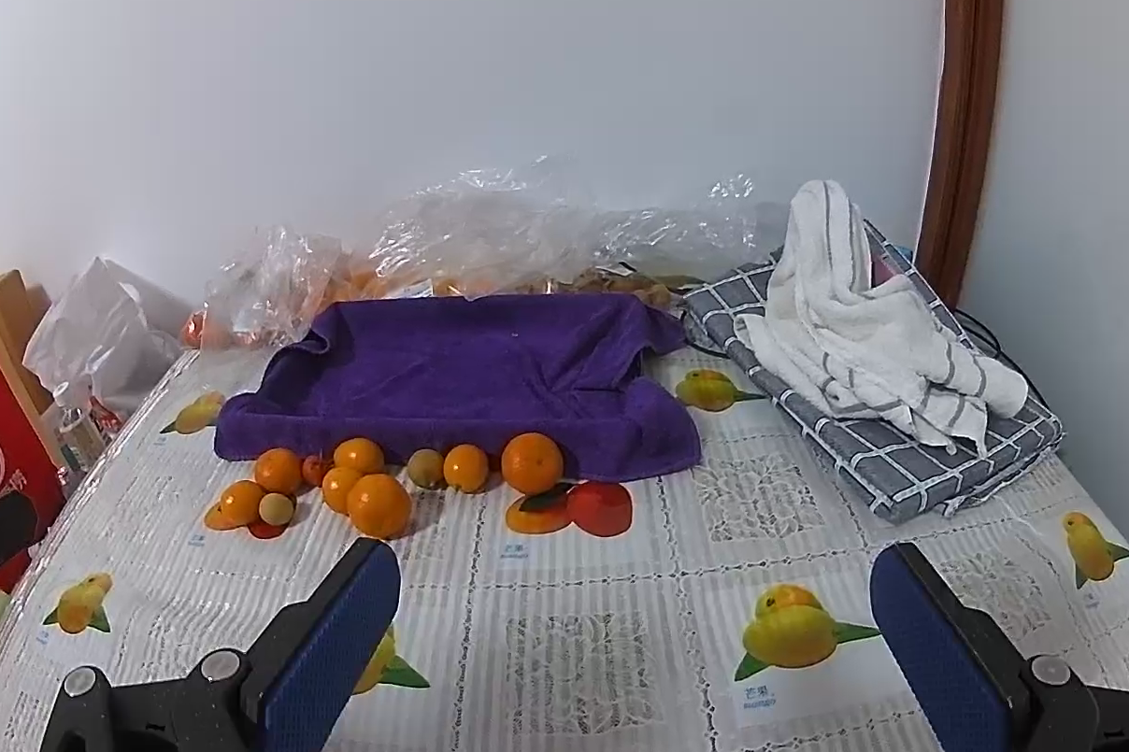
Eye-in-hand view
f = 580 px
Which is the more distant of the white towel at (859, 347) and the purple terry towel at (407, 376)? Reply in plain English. Comparing how far the white towel at (859, 347) and the purple terry towel at (407, 376) are from the camera, the farther is the purple terry towel.
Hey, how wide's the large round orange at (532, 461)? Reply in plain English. Edge to edge, the large round orange at (532, 461) spans 41 mm.
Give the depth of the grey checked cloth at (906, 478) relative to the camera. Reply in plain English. The grey checked cloth at (906, 478) appears at a camera distance of 352 mm.
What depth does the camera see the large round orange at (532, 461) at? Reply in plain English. The distance from the camera to the large round orange at (532, 461) is 373 mm.
